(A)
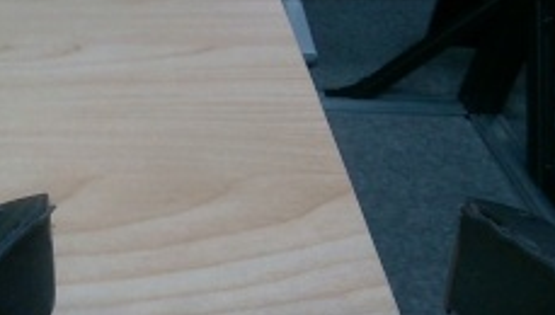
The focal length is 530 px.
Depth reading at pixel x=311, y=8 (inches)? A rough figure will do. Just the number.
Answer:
72
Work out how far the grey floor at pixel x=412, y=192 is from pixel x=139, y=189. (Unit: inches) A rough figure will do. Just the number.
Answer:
43
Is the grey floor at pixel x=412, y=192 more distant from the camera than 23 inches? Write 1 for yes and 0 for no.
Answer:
1
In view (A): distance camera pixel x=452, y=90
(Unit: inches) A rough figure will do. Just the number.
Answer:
59
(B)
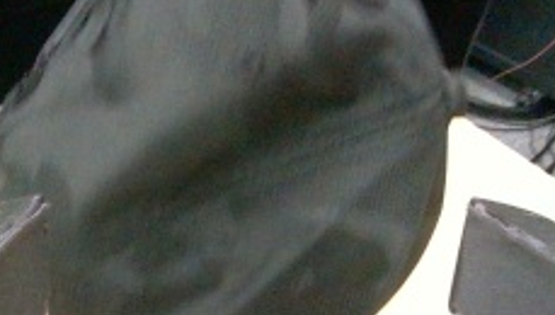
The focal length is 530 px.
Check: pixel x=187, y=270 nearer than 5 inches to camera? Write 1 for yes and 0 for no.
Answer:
0
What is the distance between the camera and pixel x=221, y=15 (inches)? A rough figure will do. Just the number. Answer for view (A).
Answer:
12
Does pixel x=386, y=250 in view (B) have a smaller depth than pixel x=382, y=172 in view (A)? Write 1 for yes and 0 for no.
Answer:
1
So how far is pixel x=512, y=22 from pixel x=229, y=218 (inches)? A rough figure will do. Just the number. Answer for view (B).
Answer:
62
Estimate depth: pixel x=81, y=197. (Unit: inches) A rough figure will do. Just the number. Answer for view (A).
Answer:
7
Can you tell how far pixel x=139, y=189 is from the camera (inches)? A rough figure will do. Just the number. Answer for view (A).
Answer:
7
